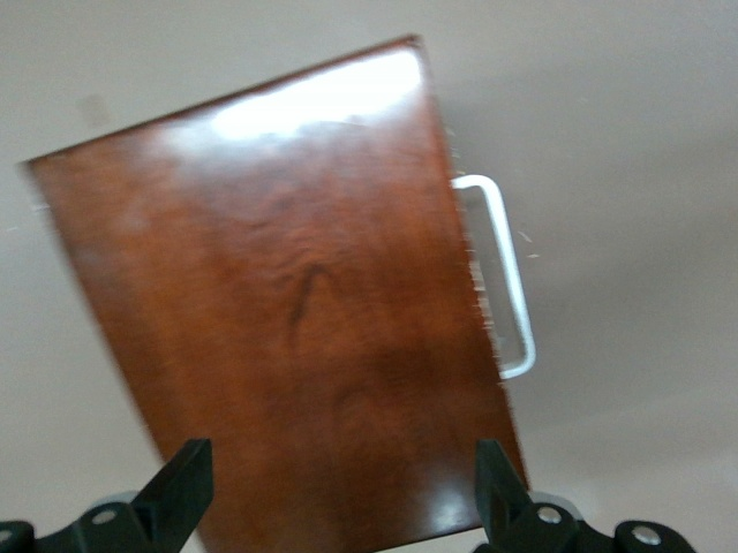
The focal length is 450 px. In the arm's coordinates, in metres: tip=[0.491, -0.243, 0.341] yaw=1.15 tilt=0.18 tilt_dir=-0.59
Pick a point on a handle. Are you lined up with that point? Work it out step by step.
Handle: at (509, 277)
Spot straight below the gripper: (363, 319)
Gap right in the image ≈ 0.152 m
Gap up in the image ≈ -0.027 m, ignoring height (the point only appears above the landing spot because of the viewpoint)
Image right, in the arm's axes = (cos(yaw), sin(yaw)) = (cos(1.15), sin(1.15)) = (0.408, 0.913)
Image up, in the arm's axes = (-sin(yaw), cos(yaw)) = (-0.913, 0.408)
Move = gap right × image right + gap up × image up = 0.152 × (0.408, 0.913) + (-0.027) × (-0.913, 0.408) = (0.087, 0.128) m
Target = tip + move = (0.491, -0.243) + (0.087, 0.128) = (0.578, -0.115) m
Distance to move = √(0.087² + 0.128²) = 0.155 m
Lined up (within 0.02 m)? 0.155 ≥ 0.02, so no
